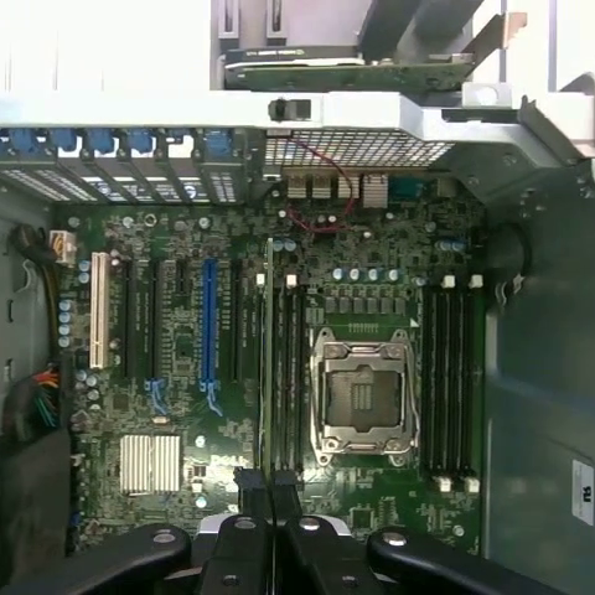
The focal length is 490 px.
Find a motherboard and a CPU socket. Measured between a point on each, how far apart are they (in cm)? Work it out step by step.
Motherboard: pixel (241, 335), depth ~ 36.9 cm
CPU socket: pixel (362, 414), depth ~ 36.5 cm
Offset across the image ~ 10.8 cm
Depth offset = 36.9 - 36.5 = 0.4 cm
Distance = sqrt(offset across the image**2 + depth offset**2) = sqrt(10.8**2 + 0.4**2) = 10.8 cm
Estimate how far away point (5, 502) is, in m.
0.263
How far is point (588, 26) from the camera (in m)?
0.388
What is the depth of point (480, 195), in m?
0.312
